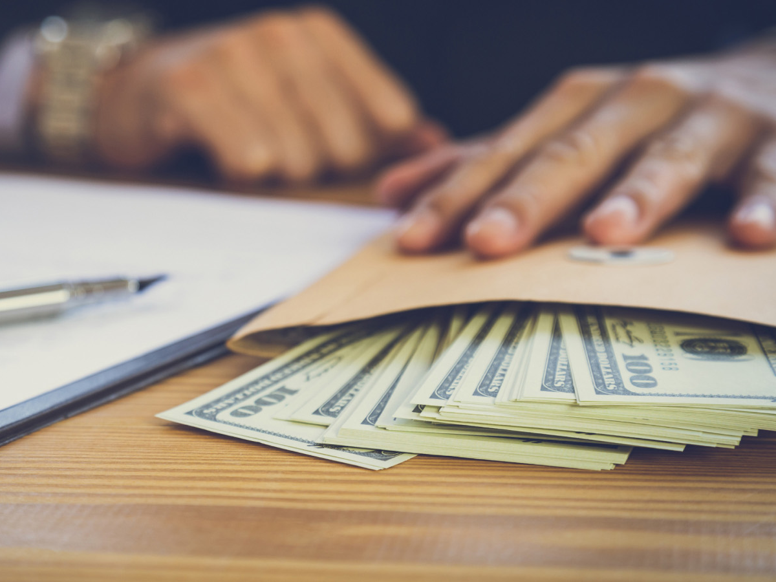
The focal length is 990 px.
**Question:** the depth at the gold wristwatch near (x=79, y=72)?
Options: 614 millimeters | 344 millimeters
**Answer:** 344 millimeters

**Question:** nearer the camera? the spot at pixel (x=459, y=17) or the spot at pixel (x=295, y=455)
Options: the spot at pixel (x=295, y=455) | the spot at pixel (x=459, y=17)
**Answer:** the spot at pixel (x=295, y=455)

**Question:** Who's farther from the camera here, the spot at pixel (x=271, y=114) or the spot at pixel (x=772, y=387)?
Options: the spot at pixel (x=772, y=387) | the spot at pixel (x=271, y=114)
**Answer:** the spot at pixel (x=271, y=114)

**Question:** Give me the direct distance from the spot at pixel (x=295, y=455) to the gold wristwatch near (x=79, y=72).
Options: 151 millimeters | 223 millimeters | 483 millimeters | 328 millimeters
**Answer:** 223 millimeters

